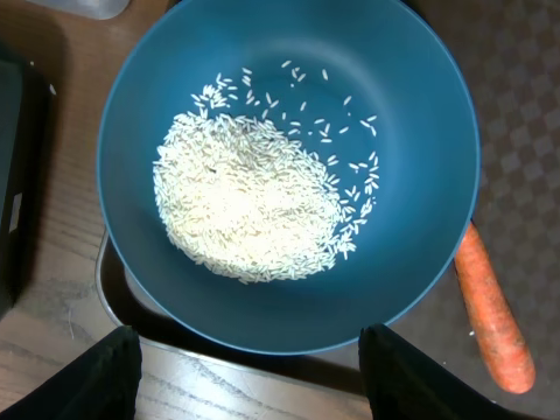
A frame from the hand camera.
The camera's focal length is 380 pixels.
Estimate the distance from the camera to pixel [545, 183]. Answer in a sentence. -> I'd estimate 27.1cm.
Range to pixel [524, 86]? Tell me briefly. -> Close to 25.8cm.
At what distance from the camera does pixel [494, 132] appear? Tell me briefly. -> Close to 26.0cm.
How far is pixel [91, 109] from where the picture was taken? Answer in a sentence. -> It's roughly 22.7cm from the lens.
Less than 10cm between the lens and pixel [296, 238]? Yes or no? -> no
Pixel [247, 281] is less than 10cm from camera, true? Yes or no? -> no
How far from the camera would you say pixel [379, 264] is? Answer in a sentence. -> It's 24.4cm away.
